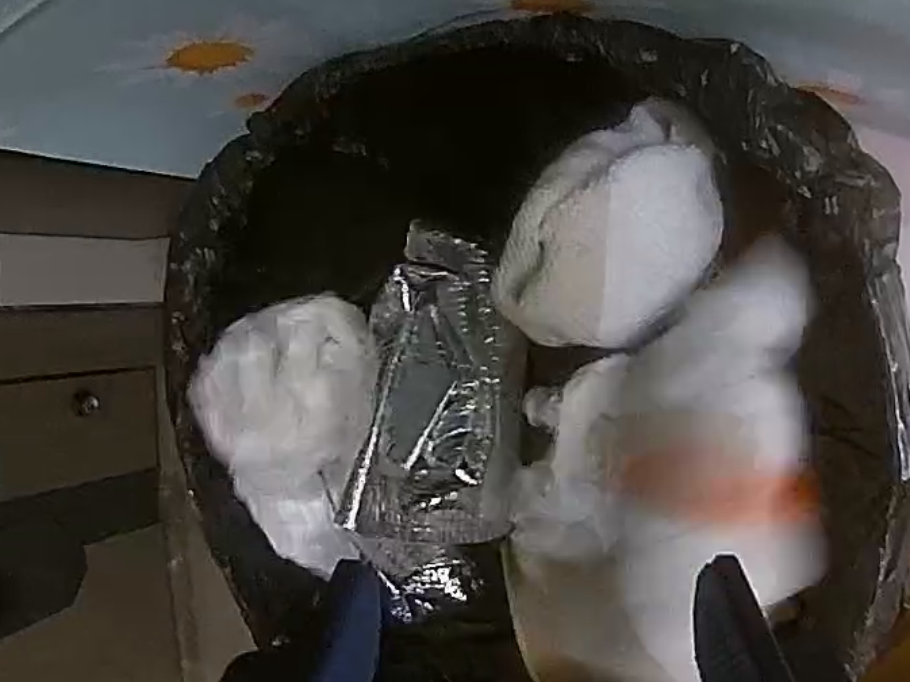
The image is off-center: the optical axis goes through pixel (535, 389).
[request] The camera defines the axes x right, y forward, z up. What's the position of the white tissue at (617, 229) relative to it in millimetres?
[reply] (24, 220, 40)
